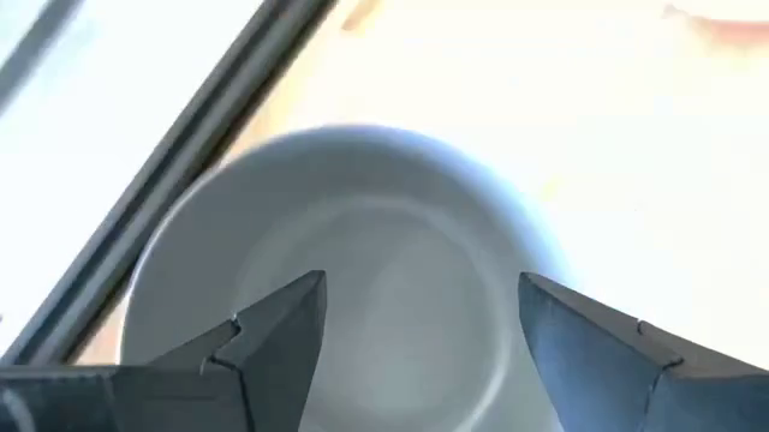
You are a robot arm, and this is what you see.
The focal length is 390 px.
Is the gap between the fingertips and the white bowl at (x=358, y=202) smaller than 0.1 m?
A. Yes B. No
A. Yes
